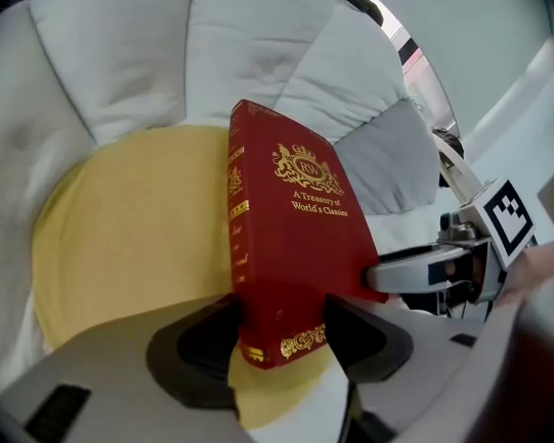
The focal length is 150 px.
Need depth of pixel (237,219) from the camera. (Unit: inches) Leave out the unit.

4.8

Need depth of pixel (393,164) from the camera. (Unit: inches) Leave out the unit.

9.7

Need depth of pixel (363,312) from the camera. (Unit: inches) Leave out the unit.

2.2

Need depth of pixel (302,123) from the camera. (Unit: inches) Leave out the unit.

9.3

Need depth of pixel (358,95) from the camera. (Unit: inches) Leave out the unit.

8.1

